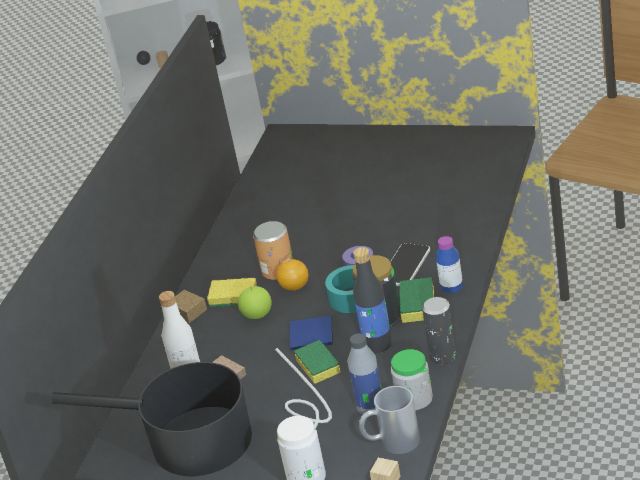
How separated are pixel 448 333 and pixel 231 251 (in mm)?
676

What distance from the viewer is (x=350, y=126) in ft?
12.999

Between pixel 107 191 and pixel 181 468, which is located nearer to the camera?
pixel 181 468

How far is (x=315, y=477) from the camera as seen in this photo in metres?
2.918

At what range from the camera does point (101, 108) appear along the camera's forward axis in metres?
6.004

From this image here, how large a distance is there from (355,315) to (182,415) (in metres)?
0.432

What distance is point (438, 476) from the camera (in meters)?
4.117

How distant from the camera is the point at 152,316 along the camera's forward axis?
3677 mm

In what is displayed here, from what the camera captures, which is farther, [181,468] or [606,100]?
[606,100]

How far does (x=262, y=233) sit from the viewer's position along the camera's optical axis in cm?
344.3

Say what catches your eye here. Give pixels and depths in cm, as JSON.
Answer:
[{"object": "can", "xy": [272, 247], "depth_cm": 343.0}, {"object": "box", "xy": [190, 305], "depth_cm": 340.7}]

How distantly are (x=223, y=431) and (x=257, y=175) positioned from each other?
39.71 inches

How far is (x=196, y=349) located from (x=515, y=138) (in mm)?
1042

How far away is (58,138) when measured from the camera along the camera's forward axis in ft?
19.261

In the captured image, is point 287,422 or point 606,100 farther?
point 606,100

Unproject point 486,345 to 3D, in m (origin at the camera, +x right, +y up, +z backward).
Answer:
(0.444, -0.281, -4.277)

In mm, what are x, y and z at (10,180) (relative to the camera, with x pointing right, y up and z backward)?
(-1096, 211, -5680)

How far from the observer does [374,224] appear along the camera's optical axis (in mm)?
3598
